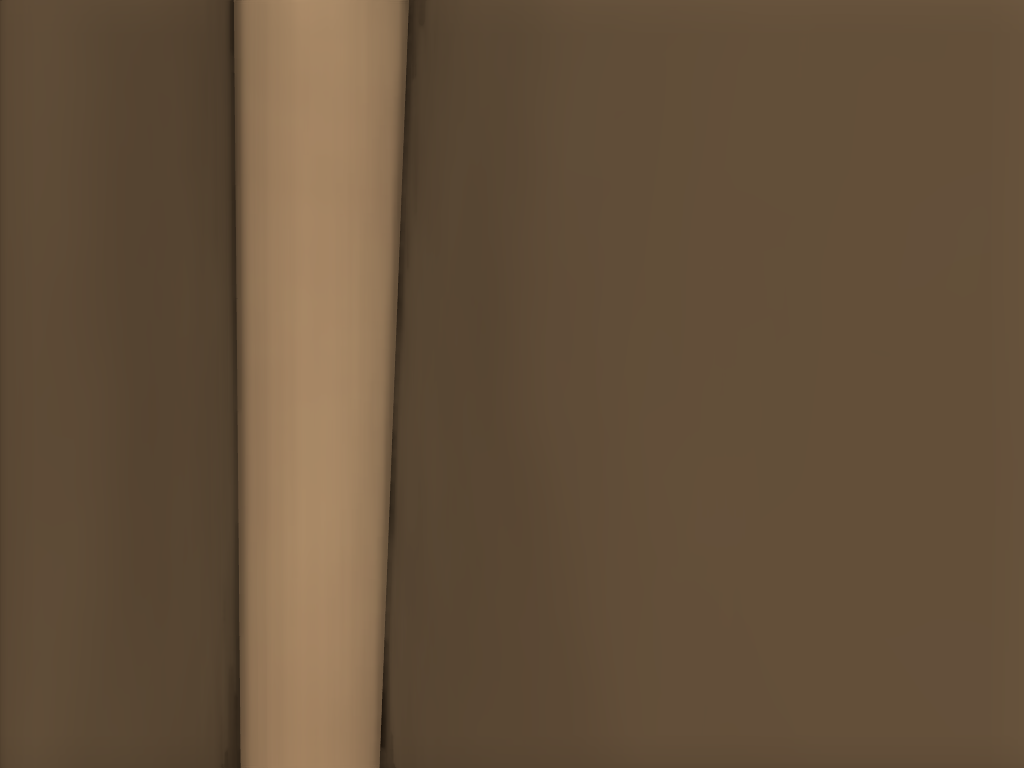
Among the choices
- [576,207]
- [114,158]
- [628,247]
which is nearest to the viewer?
[628,247]

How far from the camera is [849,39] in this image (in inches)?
2.40

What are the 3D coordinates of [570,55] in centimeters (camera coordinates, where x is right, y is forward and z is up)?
(1.1, 13.2, 6.5)

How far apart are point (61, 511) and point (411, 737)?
0.25 m

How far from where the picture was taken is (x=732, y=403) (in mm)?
78

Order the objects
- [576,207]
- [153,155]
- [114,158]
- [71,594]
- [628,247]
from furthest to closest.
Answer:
[153,155] → [114,158] → [71,594] → [576,207] → [628,247]

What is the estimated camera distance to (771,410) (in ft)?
0.23

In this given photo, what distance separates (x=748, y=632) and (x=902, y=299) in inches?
1.56

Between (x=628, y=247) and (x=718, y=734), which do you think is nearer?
(x=718, y=734)

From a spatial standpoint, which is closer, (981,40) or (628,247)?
(981,40)

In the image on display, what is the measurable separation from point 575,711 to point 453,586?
122mm

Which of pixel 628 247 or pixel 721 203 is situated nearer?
pixel 721 203

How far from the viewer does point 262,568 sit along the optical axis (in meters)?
0.46

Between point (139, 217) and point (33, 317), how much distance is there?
0.273 ft

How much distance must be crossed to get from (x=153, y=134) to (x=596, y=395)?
18.4cm

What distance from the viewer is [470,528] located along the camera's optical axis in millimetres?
214

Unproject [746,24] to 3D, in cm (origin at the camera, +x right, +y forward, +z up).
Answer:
(2.7, 7.6, 4.1)

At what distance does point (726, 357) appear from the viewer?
3.10 inches

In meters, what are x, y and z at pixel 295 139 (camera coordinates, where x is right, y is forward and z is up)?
(-0.133, 0.412, 0.150)

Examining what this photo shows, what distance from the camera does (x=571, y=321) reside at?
0.13 meters

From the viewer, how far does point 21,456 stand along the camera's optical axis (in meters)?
0.13

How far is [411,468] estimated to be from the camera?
0.36 meters

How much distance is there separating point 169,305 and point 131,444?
0.07 metres
